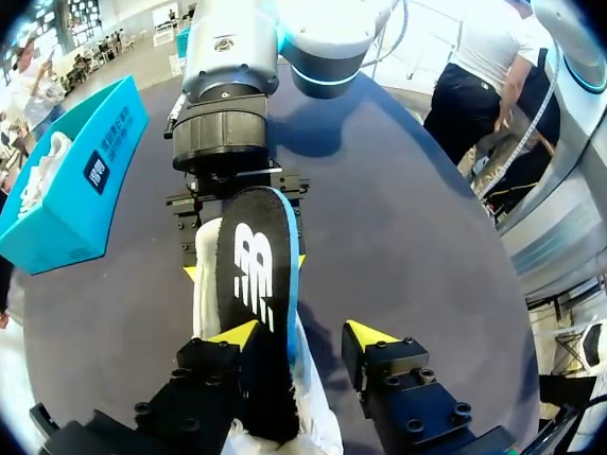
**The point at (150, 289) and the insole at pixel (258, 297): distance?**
I'd say 20.1 centimetres.

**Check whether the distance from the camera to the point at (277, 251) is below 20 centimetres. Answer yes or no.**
Yes

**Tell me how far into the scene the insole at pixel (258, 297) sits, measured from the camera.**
I'd say 11.2 centimetres.

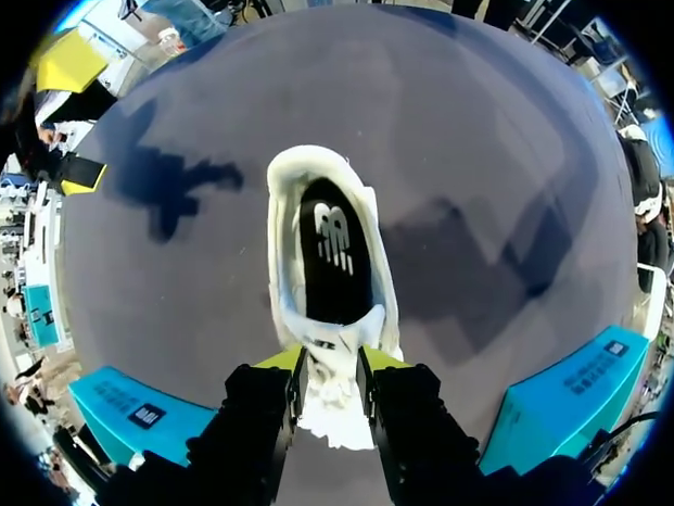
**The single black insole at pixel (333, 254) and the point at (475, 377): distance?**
I'd say 23.5 centimetres.

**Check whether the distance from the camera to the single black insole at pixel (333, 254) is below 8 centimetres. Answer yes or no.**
No

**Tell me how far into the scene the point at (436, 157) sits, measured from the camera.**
I'd say 21.8 centimetres.

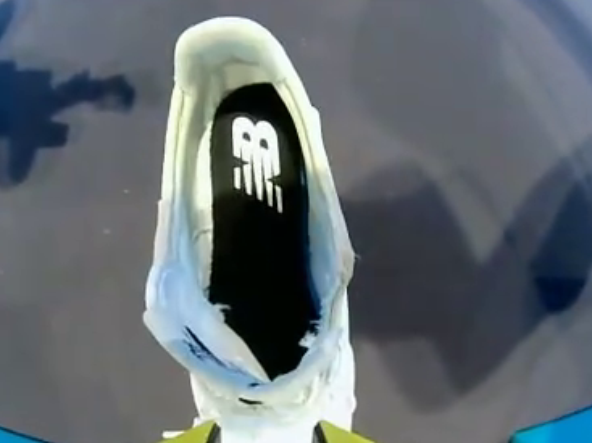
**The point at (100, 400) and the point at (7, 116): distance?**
I'd say 29.1 centimetres.

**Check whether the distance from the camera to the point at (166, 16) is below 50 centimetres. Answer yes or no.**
Yes

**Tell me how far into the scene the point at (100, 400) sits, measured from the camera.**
I'd say 21.7 centimetres.

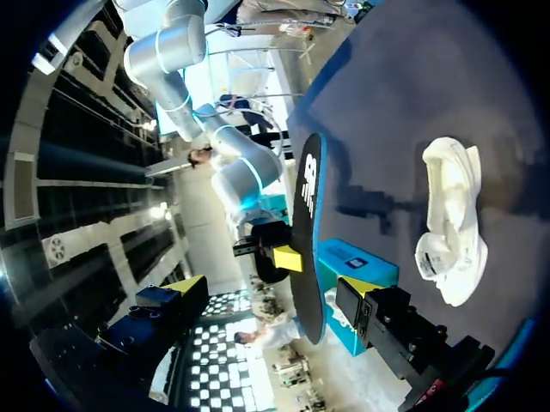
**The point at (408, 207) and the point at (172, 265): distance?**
I'd say 792.0 centimetres.

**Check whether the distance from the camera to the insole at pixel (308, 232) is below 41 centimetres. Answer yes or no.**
Yes

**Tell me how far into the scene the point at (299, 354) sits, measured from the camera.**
I'd say 481.1 centimetres.

